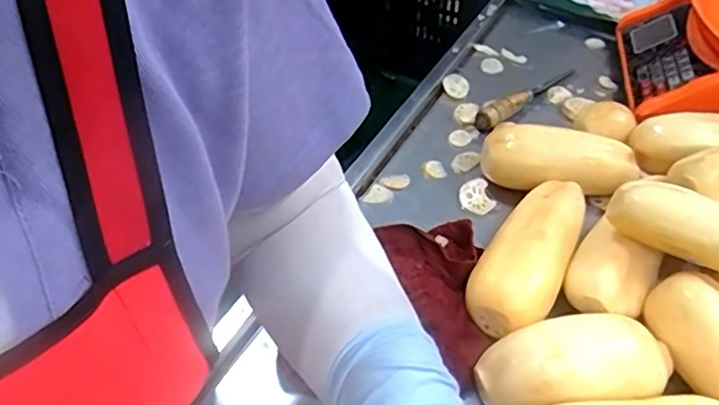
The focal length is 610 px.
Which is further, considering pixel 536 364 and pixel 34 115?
pixel 536 364

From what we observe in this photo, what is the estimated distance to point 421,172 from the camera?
0.718 metres

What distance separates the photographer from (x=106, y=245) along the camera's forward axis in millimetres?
216

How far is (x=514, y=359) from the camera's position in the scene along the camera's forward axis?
485 millimetres

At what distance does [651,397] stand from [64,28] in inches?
18.02

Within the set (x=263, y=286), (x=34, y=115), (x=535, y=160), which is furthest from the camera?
(x=535, y=160)

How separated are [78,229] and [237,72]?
0.084m

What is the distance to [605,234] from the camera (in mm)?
562

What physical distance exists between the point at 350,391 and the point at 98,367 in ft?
0.460

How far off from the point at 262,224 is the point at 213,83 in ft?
0.517

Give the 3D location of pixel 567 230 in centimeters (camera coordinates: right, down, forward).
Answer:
(19.5, 2.6, 57.3)

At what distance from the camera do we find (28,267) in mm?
200

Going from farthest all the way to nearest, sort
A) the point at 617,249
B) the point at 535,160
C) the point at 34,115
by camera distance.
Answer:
the point at 535,160 > the point at 617,249 > the point at 34,115

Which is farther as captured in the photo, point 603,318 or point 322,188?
point 603,318

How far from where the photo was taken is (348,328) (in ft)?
1.115

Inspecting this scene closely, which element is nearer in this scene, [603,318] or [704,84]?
[603,318]

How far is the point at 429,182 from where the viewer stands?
0.709 metres

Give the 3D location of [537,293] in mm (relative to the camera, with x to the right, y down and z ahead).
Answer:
(154, 79, 530)

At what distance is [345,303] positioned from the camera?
34.7cm

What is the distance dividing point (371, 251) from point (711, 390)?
0.998ft

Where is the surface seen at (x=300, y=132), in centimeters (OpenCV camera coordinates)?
(-3.1, -3.7, 31.8)

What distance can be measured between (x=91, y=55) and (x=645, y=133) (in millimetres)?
645

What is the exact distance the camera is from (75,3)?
191mm
